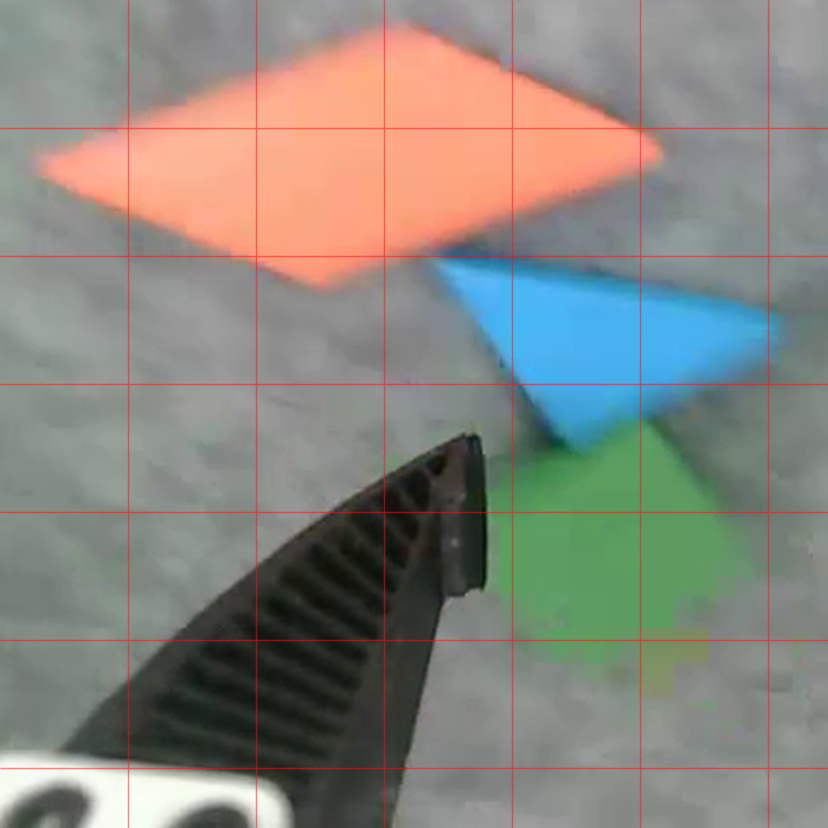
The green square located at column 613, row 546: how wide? roughly 3.5 cm
